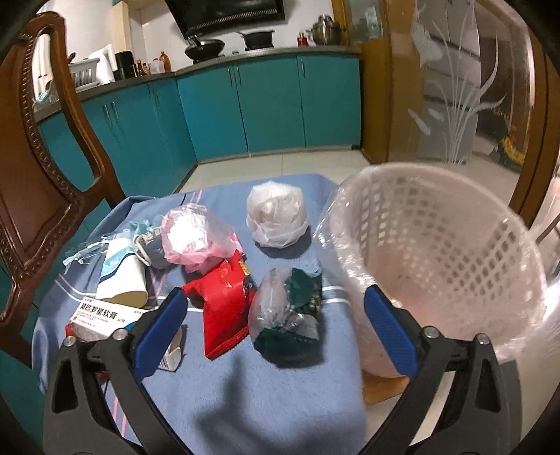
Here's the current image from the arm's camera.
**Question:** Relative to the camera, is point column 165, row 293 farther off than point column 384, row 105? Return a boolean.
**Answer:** False

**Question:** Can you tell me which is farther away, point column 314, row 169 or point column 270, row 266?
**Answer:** point column 314, row 169

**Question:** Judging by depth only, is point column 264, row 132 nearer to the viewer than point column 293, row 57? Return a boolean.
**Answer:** False

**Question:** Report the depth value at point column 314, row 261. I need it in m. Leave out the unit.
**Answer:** 0.219

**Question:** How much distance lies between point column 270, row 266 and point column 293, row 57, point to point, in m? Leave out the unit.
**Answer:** 1.420

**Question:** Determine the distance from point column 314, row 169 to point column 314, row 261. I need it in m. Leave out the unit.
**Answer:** 1.191

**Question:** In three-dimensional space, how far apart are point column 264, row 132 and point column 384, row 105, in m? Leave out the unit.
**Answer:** 0.843

